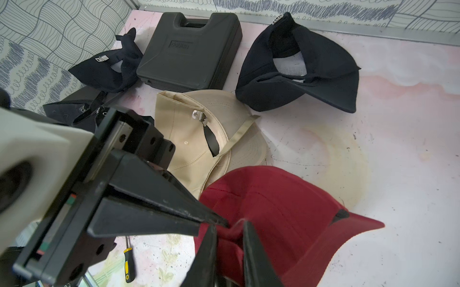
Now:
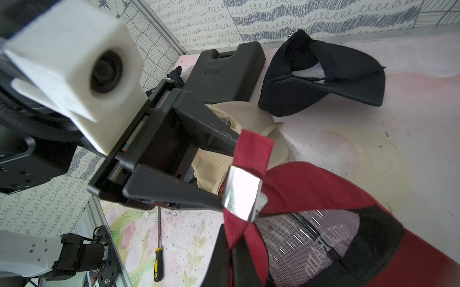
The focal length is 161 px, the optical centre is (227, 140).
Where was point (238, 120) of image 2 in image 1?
[214, 113]
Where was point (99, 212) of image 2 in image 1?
hidden
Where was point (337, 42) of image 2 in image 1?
[318, 30]
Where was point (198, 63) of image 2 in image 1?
[160, 29]
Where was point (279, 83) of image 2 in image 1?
[266, 83]
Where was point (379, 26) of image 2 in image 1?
[359, 18]
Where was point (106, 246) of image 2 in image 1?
hidden
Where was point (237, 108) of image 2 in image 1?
[212, 98]
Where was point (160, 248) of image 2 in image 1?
[129, 248]
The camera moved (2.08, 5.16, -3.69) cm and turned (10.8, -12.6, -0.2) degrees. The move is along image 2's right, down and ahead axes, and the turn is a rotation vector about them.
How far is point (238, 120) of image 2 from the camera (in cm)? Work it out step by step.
In image 1: (214, 113)
Lens distortion: small
Without the rotation = (214, 113) rotated by (-10.8, 12.6, 0.2) degrees = (250, 144)
Disparity in y = 144 - 120 = 24 px
Pixels from centre = 144 - 140 = 4 px
Depth = (focal length * move down - pixels from centre * move ahead) / disparity = (161 * 5.16 - 4 * (-3.69)) / 24 = (830.76 - (-14.76)) / 24 = 845.52 / 24 = 35.2 cm
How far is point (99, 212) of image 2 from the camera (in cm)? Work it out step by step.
In image 1: hidden, so can't triangulate
Depth ~ 61.8 cm
